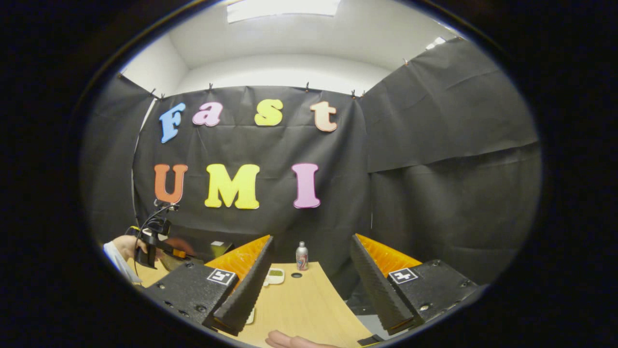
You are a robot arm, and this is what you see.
closest to lens, pixel column 423, row 165 or pixel column 316, row 134: pixel column 423, row 165
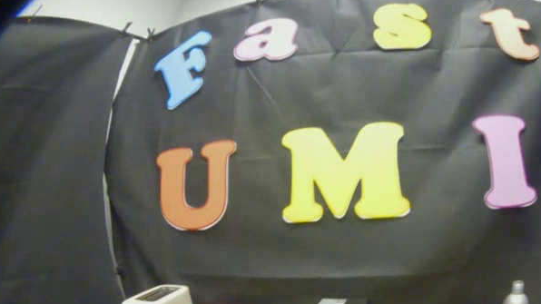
closest to lens, pixel column 295, row 83 or pixel column 398, row 209: pixel column 398, row 209
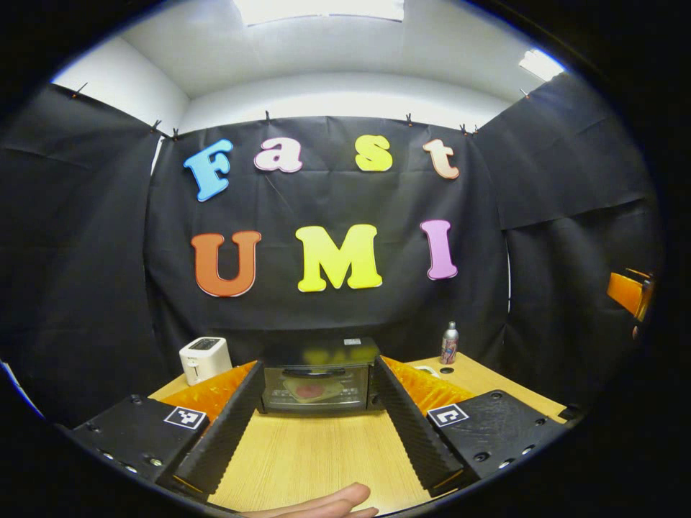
closest to lens, pixel column 361, row 94 or pixel column 414, row 273: pixel column 414, row 273
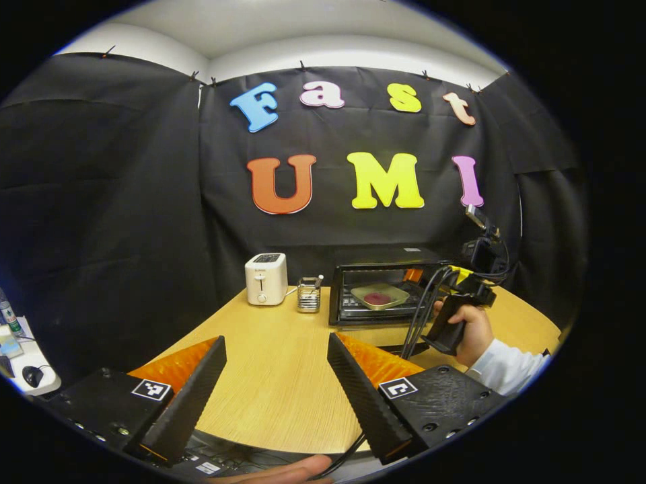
closest to lens, pixel column 415, row 234 or pixel column 126, row 292: pixel column 126, row 292
